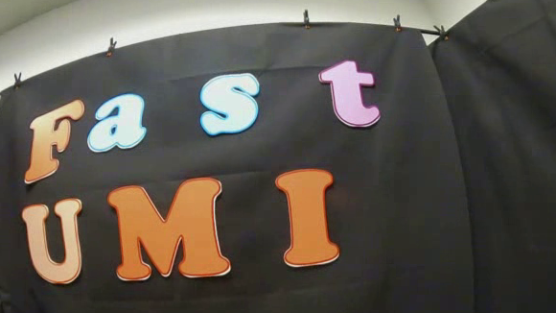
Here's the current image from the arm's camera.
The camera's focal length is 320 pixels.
Where along the depth axis is the point at 120,140, counting from the camera? Use centimetres.
92.0
Is the point at 478,63 more than 50 cm from where the picture was taken?
Yes.
What's the camera depth reading for the point at 213,251? Use centimetres.
80.8
